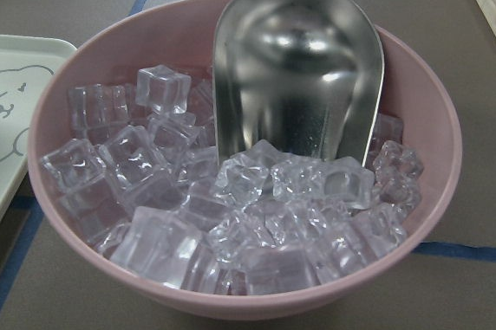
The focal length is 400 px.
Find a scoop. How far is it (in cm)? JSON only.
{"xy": [299, 63], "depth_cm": 23.0}
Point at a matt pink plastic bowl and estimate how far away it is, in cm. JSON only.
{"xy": [172, 34], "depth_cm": 25.7}
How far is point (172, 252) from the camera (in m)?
0.165
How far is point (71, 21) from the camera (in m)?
0.384
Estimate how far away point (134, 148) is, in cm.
21.6
